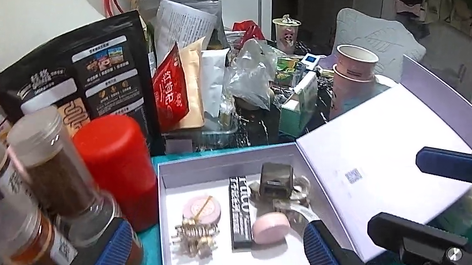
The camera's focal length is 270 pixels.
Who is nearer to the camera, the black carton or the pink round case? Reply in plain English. The nearer to the camera, of the black carton and the pink round case, is the pink round case.
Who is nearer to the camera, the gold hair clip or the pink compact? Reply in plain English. The nearer to the camera, of the gold hair clip and the pink compact, is the gold hair clip.
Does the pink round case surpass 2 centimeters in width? yes
